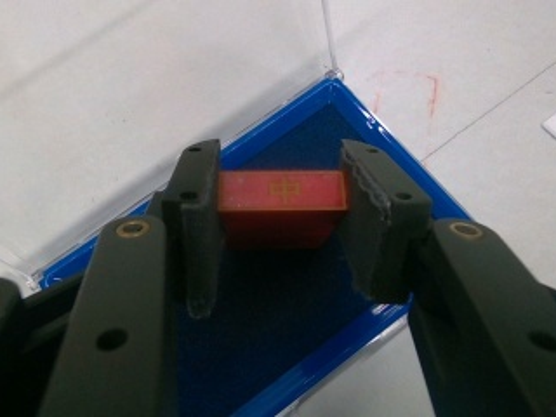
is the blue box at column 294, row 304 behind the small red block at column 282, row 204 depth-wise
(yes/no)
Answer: yes
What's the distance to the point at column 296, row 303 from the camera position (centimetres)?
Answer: I'd say 12.3 cm.
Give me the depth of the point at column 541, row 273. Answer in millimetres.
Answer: Its depth is about 139 mm.
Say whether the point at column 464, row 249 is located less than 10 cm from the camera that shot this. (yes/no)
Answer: yes
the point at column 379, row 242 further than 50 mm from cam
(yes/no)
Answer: yes
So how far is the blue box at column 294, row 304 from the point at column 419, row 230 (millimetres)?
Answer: They're about 54 mm apart.
